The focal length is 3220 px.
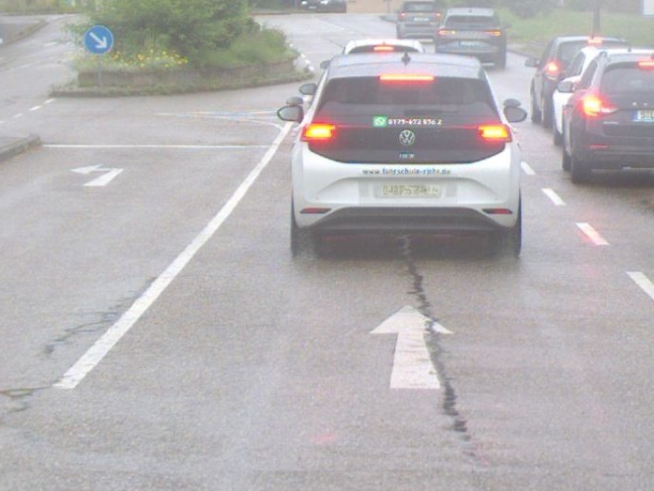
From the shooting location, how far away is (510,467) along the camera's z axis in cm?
1250

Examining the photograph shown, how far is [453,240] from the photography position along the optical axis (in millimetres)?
23687

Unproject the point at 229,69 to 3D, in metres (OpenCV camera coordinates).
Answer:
(-2.05, -3.67, 67.72)

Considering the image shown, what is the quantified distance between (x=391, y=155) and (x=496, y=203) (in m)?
0.85

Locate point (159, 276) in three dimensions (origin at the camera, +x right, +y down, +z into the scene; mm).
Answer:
(-1171, 214, 22530)

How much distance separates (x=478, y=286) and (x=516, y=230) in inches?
73.4

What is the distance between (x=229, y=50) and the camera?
68.4 metres

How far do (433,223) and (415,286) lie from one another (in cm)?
204

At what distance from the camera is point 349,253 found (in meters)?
23.9

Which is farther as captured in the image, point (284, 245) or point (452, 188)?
point (284, 245)

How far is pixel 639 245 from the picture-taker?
26168 millimetres

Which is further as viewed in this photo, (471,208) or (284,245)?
(284,245)

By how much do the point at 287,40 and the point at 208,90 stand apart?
591 cm

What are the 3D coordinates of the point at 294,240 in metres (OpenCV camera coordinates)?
(-0.27, -0.04, 26.73)

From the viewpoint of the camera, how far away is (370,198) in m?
23.7

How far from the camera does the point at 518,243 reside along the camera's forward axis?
23.7 metres

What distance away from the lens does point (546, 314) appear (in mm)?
19677

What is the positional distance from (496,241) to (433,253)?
480 millimetres

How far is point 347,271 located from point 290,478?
37.3 feet

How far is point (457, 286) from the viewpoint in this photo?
21829 mm
